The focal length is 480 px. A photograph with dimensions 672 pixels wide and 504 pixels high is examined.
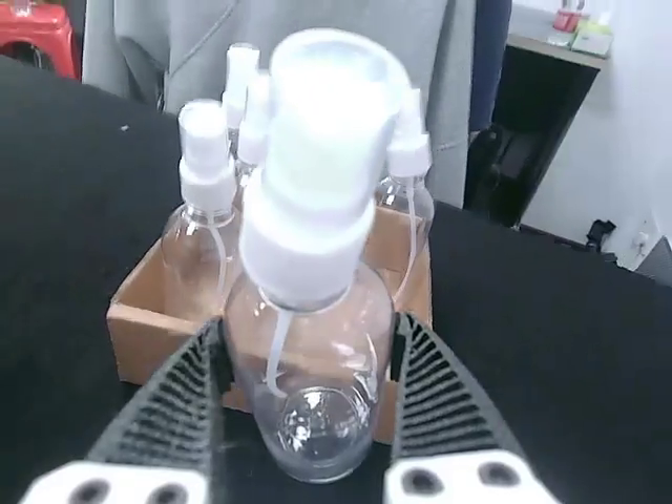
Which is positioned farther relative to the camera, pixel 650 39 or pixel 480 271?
pixel 650 39

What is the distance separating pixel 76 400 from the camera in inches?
9.46

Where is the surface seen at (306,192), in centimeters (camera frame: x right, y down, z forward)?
(-0.4, -0.9, 7.7)

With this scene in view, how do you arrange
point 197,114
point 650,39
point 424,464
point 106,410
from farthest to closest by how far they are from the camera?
point 650,39, point 106,410, point 197,114, point 424,464

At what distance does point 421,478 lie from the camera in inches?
3.07

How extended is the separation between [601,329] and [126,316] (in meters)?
0.306

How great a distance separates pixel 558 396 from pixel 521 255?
0.133 meters

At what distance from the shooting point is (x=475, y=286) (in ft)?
1.150

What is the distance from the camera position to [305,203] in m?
0.079

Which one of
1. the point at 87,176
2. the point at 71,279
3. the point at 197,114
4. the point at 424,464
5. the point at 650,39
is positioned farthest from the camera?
the point at 650,39

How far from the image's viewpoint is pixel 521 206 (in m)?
1.534

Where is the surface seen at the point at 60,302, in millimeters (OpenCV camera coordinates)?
(-162, 33, 287)

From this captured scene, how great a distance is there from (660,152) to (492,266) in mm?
1180

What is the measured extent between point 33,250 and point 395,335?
0.293 meters

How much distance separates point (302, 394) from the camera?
0.375ft

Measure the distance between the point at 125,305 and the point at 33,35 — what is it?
138.3 centimetres

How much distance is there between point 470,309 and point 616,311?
11.4 centimetres

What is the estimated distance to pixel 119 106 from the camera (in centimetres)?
48.8

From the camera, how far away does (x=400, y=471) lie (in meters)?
0.077

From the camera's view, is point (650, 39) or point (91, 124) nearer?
point (91, 124)

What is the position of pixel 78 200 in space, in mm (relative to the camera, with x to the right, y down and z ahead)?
(-194, -37, 367)

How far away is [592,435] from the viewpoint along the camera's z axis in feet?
0.874

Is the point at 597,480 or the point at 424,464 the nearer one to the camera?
the point at 424,464
